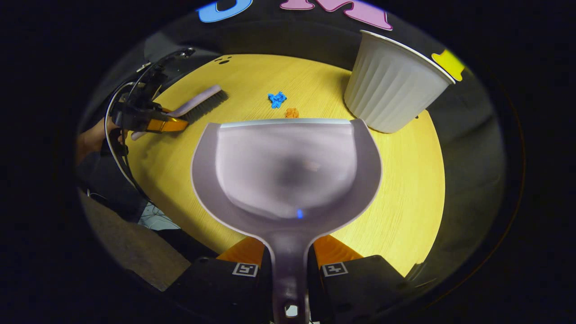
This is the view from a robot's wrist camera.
Estimate how far from the lens point [269, 110] is. Report lengths in centimetres. Roughly is fine. Format: JSON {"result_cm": 30}
How much farther into the scene does point [188, 115] lie than point [290, 263] in centimetres? Roughly is fine. Format: JSON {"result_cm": 19}
Is the gap between the camera and point [303, 159] smaller than 30 centimeters? Format: JSON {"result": true}
How far is point [187, 110] from where the picture was taken in centimetres? Roughly is fine. Format: JSON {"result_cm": 25}
